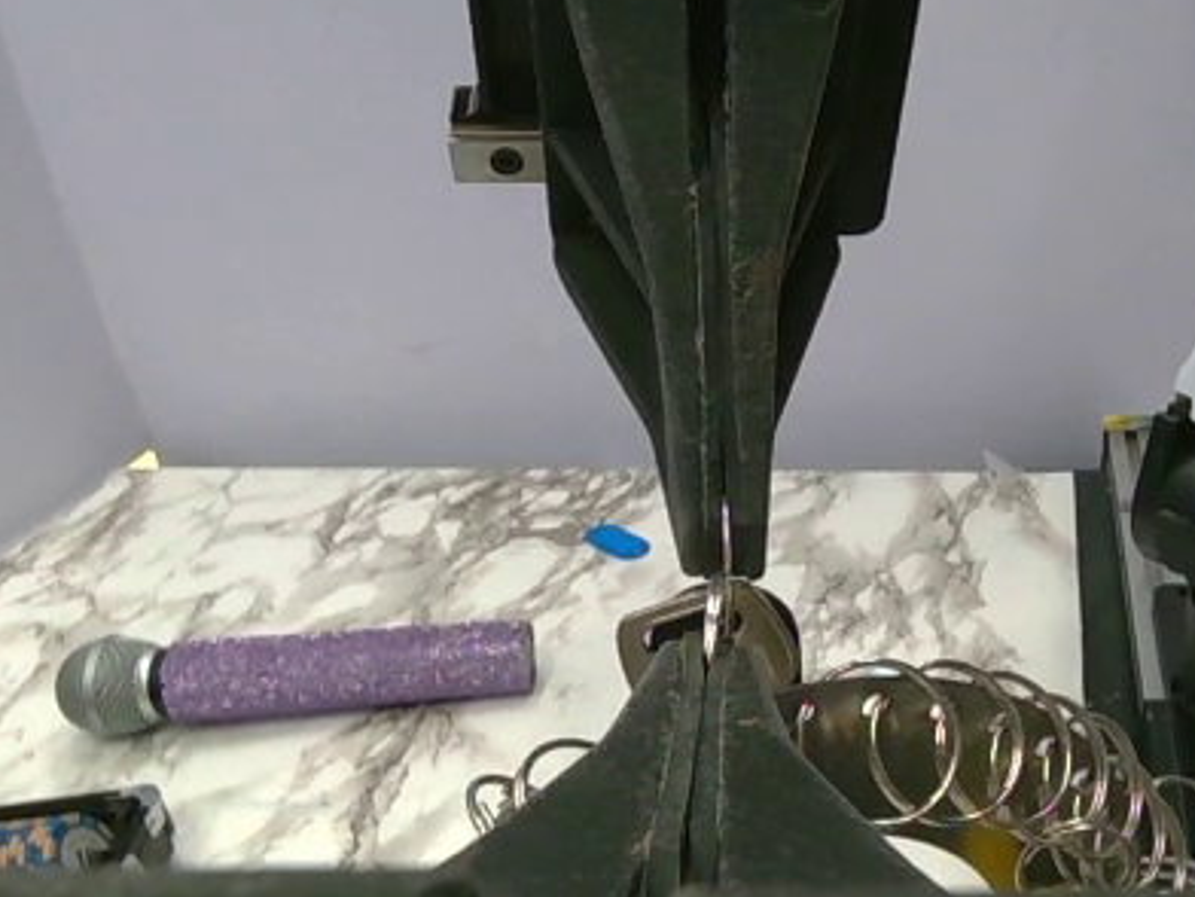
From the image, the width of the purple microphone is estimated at 40 millimeters.
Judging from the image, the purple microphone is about 237 millimeters long.
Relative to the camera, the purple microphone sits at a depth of 589 millimeters.
